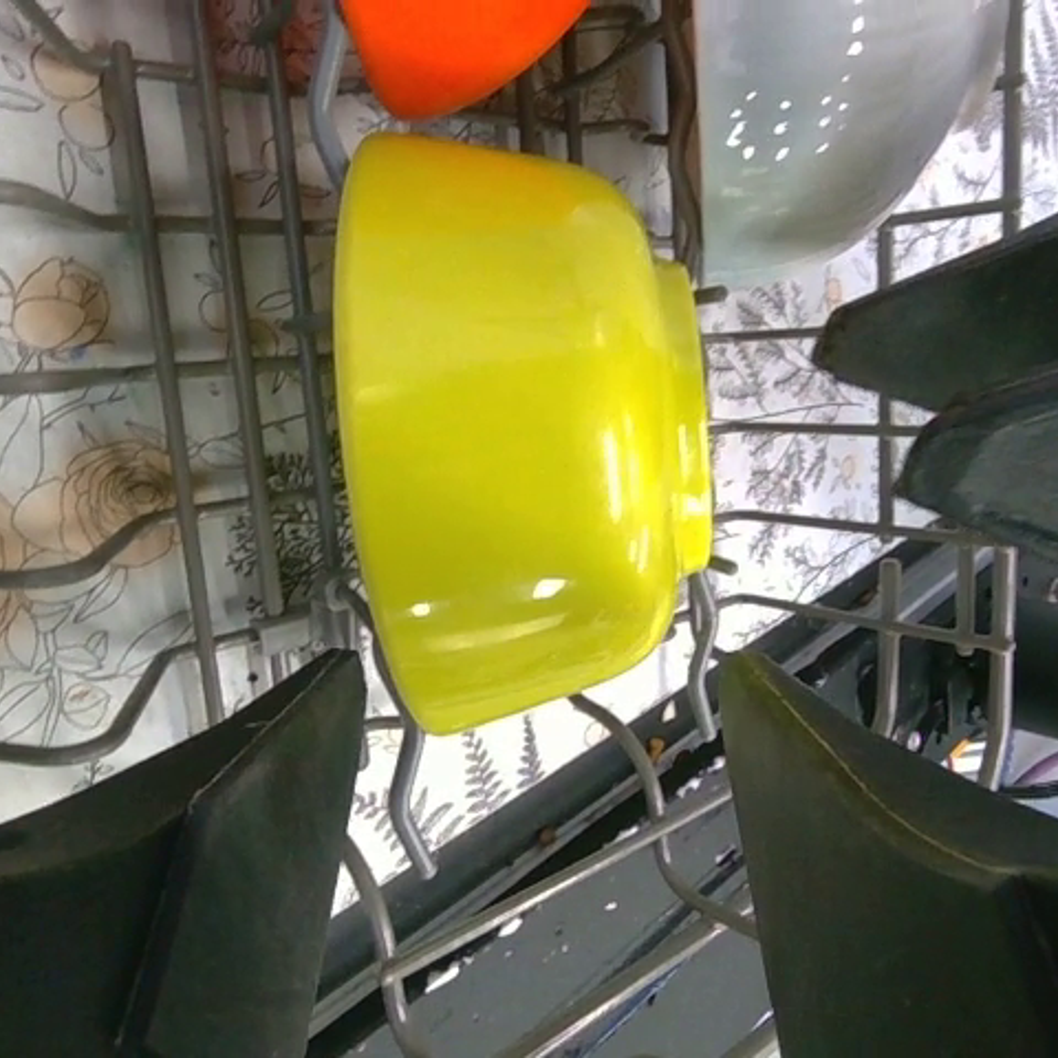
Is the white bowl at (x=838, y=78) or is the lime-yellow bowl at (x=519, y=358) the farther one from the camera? white bowl
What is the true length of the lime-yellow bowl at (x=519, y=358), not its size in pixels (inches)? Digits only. 3.6
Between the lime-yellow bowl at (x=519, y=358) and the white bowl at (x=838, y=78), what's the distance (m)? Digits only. 0.093
